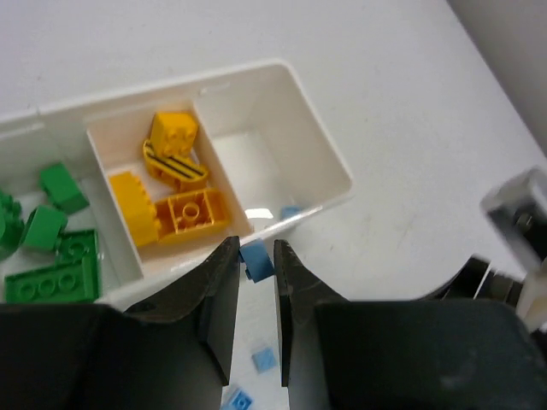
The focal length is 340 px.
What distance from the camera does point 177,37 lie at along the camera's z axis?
1.265ft

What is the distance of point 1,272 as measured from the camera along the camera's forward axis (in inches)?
10.33

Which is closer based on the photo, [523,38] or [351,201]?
[351,201]

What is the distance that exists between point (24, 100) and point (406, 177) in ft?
1.368

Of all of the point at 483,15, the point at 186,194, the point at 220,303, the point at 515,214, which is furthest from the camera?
the point at 483,15

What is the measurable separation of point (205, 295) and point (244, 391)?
24.3 centimetres

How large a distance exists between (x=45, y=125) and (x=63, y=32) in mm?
183

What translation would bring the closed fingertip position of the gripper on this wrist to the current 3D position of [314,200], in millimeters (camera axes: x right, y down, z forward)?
(43, -25, 171)

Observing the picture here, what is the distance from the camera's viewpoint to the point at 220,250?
125 mm

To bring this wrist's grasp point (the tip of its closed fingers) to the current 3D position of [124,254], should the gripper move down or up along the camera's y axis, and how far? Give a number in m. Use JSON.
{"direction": "down", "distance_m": 0.023}

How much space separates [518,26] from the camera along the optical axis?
0.529 metres

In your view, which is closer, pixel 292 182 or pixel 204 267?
pixel 204 267

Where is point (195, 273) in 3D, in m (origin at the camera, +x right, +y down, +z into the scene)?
(-0.024, 0.019, 0.099)

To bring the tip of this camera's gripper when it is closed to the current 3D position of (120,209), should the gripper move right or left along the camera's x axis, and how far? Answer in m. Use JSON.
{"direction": "left", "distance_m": 0.108}

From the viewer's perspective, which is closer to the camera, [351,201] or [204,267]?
[204,267]

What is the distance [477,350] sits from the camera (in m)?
0.031

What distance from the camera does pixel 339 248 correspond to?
355 mm

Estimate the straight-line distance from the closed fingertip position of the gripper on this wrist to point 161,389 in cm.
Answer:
10.0

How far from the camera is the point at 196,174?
295mm

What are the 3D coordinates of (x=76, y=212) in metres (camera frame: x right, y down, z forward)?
(-0.174, 0.002, 0.290)

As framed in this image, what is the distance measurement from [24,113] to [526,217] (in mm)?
292

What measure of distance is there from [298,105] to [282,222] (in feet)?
0.376

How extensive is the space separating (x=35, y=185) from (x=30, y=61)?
0.140 metres

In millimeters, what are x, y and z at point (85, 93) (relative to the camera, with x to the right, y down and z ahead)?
(-191, -117, 332)

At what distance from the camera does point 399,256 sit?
14.67 inches

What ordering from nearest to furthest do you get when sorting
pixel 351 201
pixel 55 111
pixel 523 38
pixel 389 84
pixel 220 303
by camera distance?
pixel 220 303
pixel 55 111
pixel 351 201
pixel 389 84
pixel 523 38

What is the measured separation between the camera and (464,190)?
434 millimetres
